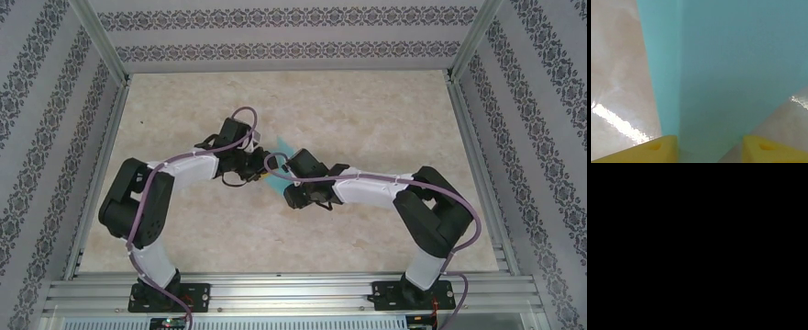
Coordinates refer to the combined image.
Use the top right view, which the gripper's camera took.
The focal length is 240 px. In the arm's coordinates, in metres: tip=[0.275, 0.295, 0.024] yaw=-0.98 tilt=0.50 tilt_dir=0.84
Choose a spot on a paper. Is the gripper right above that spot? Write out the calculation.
Paper: at (745, 1)
Spot straight below the gripper: (715, 135)
Offset right in the picture ~ 0.015 m
Offset up in the picture ~ 0.061 m
Picture right, in the arm's axes = (cos(yaw), sin(yaw)) = (cos(-0.98), sin(-0.98)) = (0.557, -0.830)
Picture up, in the arm's axes = (-sin(yaw), cos(yaw)) = (0.830, 0.557)
Move = offset right * picture right + offset up * picture up = 0.015 * (0.557, -0.830) + 0.061 * (0.830, 0.557) = (0.059, 0.022) m
New position = tip + move = (0.275, 0.295) + (0.059, 0.022) = (0.334, 0.317) m
Length of the move = sqrt(0.059**2 + 0.022**2) = 0.063 m
Lined up (within 0.02 m)? 0.063 >= 0.02, so no
